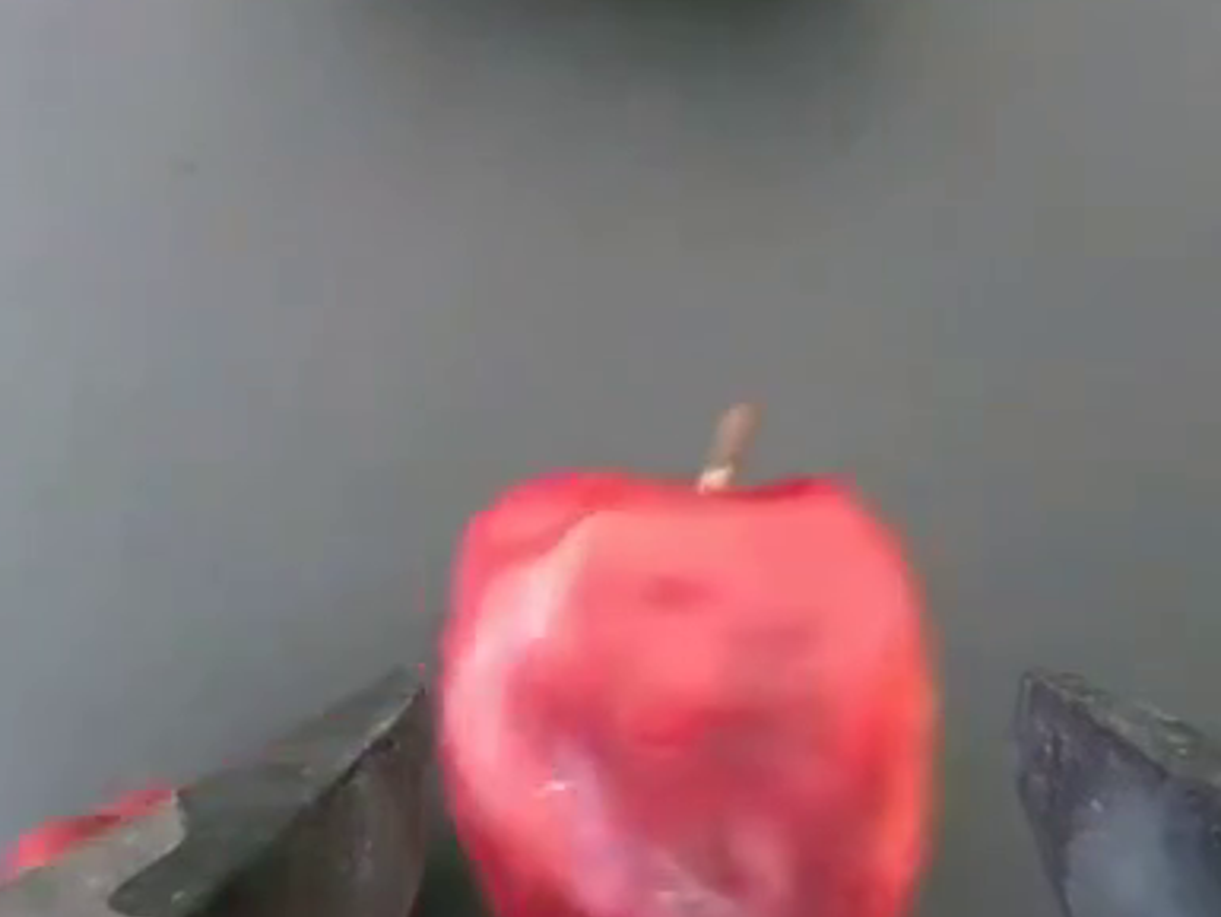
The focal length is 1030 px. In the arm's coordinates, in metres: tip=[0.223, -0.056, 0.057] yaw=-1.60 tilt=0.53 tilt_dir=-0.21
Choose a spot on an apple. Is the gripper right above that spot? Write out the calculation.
Apple: at (686, 693)
Where the gripper would land: (728, 713)
Offset right in the image: about -0.004 m
Offset up in the image: about 0.003 m
Image right, in the arm's axes = (cos(yaw), sin(yaw)) = (cos(-1.60), sin(-1.60)) = (-0.029, -1.000)
Image up, in the arm's axes = (-sin(yaw), cos(yaw)) = (1.000, -0.029)
Move = offset right * image right + offset up * image up = -0.004 * (-0.029, -1.000) + 0.003 * (1.000, -0.029) = (0.003, 0.004) m
Target = tip + move = (0.223, -0.056) + (0.003, 0.004) = (0.226, -0.052) m
Distance to move = sqrt(0.003^2 + 0.004^2) = 0.005 m
Lined up (within 0.02 m)? 0.005 < 0.02, so yes
